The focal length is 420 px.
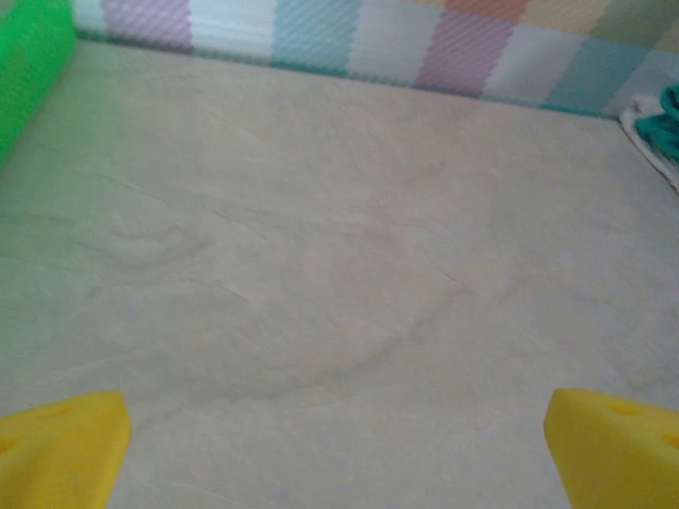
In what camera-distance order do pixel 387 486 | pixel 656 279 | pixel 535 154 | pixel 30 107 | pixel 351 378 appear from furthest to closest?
pixel 535 154, pixel 656 279, pixel 30 107, pixel 351 378, pixel 387 486

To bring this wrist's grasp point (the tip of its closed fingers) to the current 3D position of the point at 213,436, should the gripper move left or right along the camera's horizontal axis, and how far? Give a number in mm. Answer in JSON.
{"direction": "left", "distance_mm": 69}

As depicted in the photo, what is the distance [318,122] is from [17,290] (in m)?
0.285

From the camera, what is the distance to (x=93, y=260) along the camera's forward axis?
284 millimetres

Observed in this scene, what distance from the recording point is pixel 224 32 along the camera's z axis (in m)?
0.446

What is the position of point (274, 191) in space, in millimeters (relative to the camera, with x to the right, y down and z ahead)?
(-50, -54, 350)

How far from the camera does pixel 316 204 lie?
35.1 cm

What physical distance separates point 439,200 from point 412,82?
0.201m

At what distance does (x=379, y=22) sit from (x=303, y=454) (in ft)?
1.397

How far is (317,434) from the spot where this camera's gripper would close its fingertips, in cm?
17.1

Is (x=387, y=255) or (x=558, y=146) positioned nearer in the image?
(x=387, y=255)

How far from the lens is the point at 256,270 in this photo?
0.303 m

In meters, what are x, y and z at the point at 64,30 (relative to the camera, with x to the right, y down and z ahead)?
(-0.230, -0.193, 0.353)

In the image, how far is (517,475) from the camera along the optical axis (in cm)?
25.5

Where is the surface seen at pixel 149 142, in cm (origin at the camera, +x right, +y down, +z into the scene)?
(-15.8, -9.7, 35.5)

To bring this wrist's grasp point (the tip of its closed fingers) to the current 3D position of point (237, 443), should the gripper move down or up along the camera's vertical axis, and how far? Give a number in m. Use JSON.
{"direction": "down", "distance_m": 0.072}

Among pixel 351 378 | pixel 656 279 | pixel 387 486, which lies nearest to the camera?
pixel 387 486

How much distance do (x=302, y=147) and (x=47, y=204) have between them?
0.210 metres

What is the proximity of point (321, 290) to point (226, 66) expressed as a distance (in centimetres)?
28.2

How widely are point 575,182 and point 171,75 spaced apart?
0.430 metres

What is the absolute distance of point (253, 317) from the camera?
28.2 cm

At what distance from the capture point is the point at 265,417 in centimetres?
24.8

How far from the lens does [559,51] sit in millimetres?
479

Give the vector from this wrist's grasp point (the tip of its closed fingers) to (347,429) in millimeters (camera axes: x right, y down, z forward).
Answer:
(8, 71, 159)

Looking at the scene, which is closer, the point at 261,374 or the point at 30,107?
the point at 261,374

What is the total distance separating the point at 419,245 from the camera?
1.137ft
